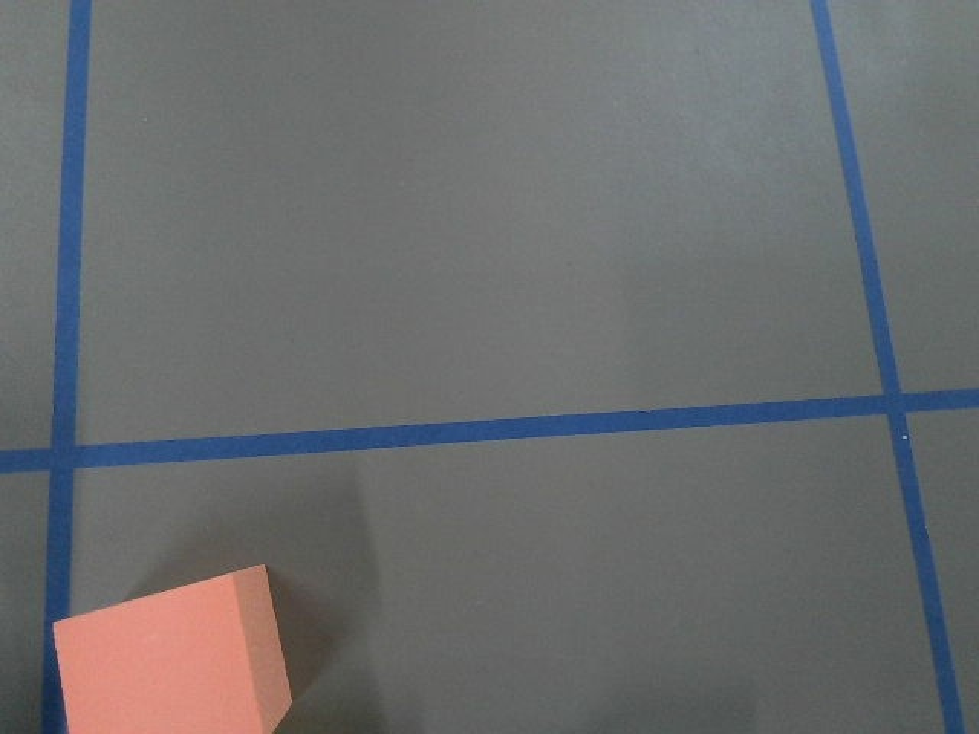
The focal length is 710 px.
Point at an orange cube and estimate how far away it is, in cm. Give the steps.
Location: (169, 650)
Edge pixels: (62, 689), (281, 646)
Size in pixels = √((281 − 62)² + (689 − 646)²) = 223 px
Actual size ≈ 8.2 cm
Depth = focal length × actual size ÷ size in pixels = 710 × 8.2 ÷ 223 = 26.1 cm
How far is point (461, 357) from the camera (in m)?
0.346
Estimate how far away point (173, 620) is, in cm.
25.4
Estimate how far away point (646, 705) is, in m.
0.326
